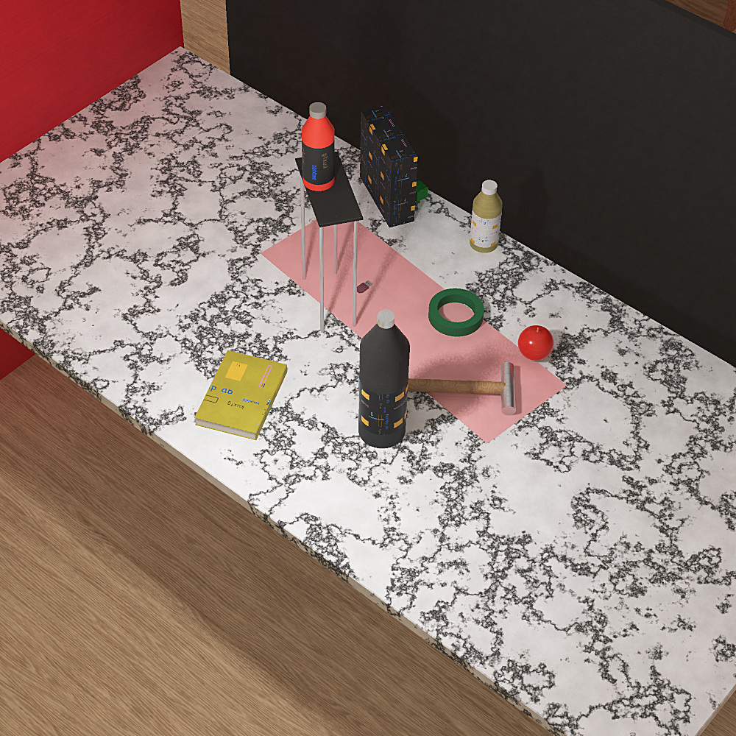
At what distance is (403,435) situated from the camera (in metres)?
2.873

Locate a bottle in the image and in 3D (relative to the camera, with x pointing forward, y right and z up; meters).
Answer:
[486,218], at (3.130, 0.238, 0.301)

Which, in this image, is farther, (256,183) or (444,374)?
(256,183)

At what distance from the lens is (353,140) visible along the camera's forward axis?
12.144ft

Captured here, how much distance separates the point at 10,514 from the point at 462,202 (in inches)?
49.04

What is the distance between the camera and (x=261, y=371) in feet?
9.682

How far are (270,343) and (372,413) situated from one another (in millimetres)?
336

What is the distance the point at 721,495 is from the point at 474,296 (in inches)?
24.98

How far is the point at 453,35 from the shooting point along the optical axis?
3256 millimetres

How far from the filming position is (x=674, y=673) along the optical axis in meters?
2.561

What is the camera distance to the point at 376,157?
3199 mm

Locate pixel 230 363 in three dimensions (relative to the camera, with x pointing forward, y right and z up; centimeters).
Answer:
(296.3, -26.2, 0.9)

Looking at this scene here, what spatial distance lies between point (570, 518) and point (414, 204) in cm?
80.6

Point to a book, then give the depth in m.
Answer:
(241, 395), 2.910 m

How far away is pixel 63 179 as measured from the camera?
332.9 cm

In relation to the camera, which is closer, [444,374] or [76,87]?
[444,374]

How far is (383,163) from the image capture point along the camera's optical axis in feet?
10.373

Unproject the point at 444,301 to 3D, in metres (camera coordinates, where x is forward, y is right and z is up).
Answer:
(3.095, 0.153, 0.133)

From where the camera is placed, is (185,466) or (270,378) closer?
(270,378)
